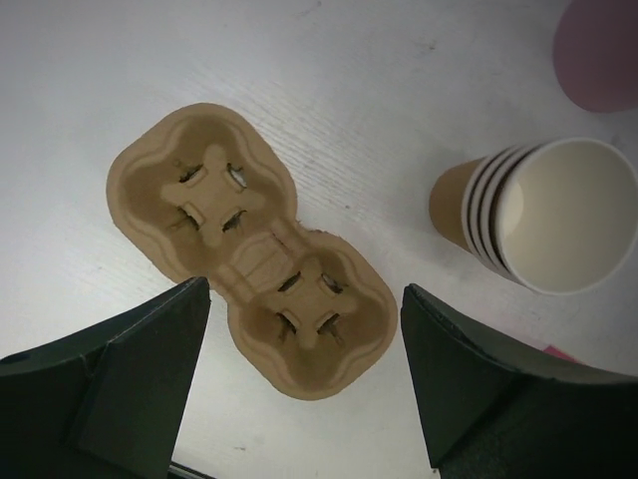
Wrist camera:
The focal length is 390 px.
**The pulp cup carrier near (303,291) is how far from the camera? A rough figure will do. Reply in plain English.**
About 307 mm.

